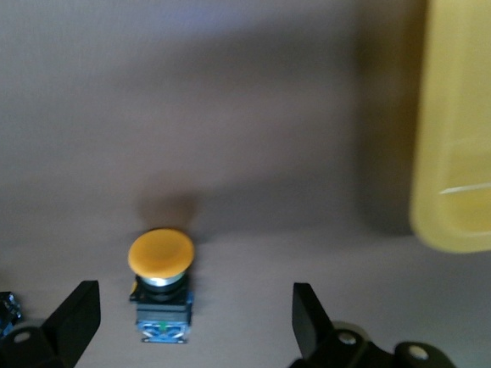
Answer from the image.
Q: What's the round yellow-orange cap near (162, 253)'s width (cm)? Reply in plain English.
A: Close to 3.8 cm.
